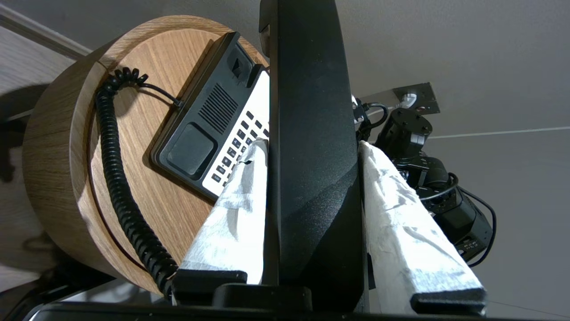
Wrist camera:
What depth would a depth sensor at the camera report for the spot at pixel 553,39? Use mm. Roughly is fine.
536 millimetres
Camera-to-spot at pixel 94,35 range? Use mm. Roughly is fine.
699 millimetres
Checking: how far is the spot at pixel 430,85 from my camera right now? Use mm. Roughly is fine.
714 millimetres
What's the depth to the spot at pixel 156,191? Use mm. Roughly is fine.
360 millimetres
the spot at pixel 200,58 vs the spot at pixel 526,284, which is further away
the spot at pixel 526,284
